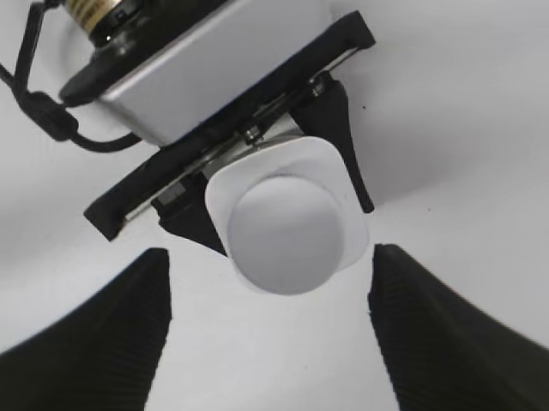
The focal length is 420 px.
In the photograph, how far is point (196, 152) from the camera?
0.18 m

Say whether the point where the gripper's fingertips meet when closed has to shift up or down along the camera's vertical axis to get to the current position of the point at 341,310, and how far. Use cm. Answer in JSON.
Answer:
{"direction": "down", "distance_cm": 5.2}

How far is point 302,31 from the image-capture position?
116mm

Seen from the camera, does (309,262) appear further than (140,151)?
No

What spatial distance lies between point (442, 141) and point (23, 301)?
0.945 feet

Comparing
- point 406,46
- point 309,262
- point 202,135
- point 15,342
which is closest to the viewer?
point 309,262

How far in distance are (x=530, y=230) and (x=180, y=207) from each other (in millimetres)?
209

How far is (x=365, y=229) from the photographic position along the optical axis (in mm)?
165

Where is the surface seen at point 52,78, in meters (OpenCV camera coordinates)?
(-0.137, -0.068, 0.260)

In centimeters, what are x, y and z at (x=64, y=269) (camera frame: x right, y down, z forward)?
(-13.8, 5.2, 27.6)

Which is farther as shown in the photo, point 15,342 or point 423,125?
point 15,342

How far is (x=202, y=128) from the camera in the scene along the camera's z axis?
0.537 ft

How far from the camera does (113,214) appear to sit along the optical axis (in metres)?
0.20

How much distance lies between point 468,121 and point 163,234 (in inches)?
7.86

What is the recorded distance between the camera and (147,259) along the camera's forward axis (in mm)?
106

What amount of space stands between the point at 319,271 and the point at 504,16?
20.1 cm

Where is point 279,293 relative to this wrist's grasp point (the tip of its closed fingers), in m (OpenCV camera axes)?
(0.002, 0.009, 0.018)

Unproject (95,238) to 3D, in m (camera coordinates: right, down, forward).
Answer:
(-0.116, 0.031, 0.271)

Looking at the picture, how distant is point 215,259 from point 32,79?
0.16 metres

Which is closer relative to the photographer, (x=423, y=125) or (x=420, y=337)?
(x=420, y=337)

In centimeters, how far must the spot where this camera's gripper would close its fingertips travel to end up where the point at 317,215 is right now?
2.7

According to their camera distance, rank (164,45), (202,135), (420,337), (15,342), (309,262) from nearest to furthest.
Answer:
(420,337) → (164,45) → (309,262) → (202,135) → (15,342)

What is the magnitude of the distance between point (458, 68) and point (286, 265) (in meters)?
0.18

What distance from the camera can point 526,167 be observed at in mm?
252

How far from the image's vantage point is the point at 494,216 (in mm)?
257

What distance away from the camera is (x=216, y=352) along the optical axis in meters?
0.28

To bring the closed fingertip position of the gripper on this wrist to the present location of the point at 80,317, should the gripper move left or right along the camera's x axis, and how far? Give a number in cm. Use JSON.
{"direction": "left", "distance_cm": 3.7}
